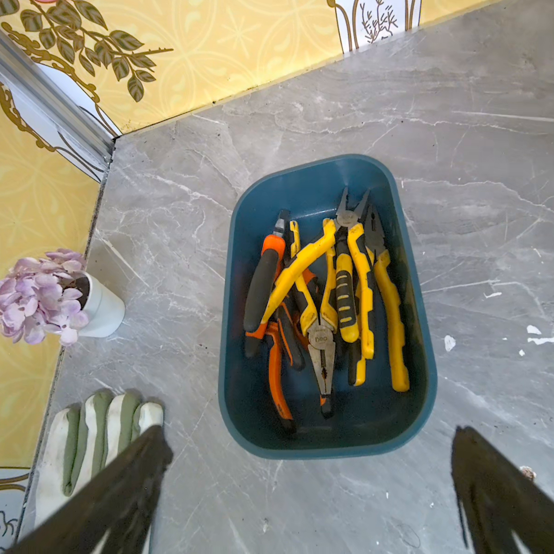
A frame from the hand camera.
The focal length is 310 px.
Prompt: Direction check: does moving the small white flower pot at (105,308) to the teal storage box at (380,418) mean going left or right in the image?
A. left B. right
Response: B.

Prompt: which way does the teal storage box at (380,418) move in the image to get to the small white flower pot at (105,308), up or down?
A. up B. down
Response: A.

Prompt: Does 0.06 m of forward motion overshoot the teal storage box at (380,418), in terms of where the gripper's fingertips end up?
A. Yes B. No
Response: B.

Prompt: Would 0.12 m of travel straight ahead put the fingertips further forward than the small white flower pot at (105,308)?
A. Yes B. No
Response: B.

